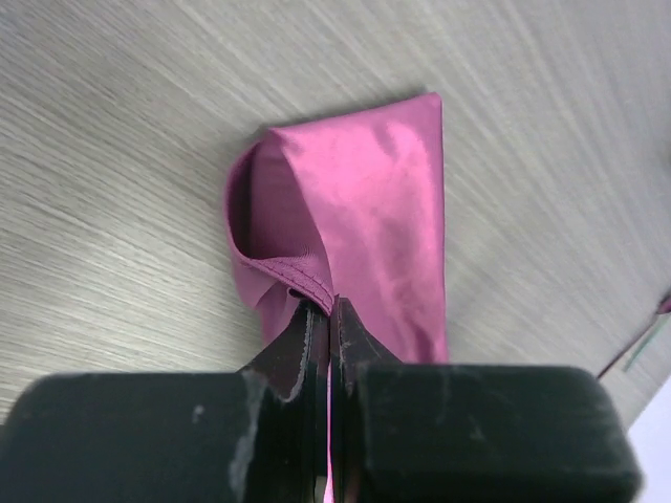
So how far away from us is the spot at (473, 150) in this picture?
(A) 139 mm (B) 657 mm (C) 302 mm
(C) 302 mm
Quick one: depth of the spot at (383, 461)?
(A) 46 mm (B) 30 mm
(B) 30 mm
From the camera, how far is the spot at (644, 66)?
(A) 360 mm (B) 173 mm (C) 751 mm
(A) 360 mm
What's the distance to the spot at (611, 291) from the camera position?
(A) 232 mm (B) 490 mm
(B) 490 mm
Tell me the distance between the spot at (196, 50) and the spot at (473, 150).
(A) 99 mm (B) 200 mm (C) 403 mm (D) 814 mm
(B) 200 mm
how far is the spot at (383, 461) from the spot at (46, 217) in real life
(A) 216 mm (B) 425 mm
(A) 216 mm
